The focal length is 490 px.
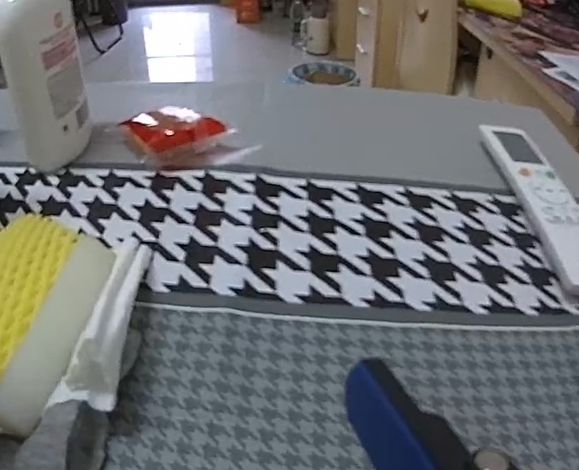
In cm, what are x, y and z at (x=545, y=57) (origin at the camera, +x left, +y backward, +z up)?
(-41.7, -64.3, 26.1)

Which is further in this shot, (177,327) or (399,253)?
(399,253)

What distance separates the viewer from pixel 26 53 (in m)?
0.271

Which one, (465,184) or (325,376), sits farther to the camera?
(465,184)

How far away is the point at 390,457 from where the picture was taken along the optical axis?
96 mm

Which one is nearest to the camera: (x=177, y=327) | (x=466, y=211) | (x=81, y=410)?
(x=81, y=410)

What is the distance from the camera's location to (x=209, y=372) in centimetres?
21.5

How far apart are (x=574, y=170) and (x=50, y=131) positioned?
1.459 ft

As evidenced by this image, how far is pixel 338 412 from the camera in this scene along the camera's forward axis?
8.08 inches

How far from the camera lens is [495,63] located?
0.757m

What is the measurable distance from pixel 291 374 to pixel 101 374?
9.0 cm

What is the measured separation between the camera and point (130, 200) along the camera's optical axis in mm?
311

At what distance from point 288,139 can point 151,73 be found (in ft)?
7.392

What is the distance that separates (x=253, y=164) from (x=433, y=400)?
0.212 m

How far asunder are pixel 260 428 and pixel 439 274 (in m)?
0.142

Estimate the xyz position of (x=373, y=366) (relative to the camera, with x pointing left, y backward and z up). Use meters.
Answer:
(-0.021, -0.114, -0.031)

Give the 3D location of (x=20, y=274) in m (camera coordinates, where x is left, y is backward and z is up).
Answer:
(0.129, -0.208, -0.020)

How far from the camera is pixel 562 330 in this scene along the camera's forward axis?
24.9cm

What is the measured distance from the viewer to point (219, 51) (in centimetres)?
266.5

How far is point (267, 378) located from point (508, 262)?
174mm

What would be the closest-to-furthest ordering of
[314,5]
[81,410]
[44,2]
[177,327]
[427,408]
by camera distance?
1. [81,410]
2. [427,408]
3. [177,327]
4. [44,2]
5. [314,5]

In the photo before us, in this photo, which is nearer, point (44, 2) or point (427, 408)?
point (427, 408)

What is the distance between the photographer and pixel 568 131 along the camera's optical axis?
54.3 cm
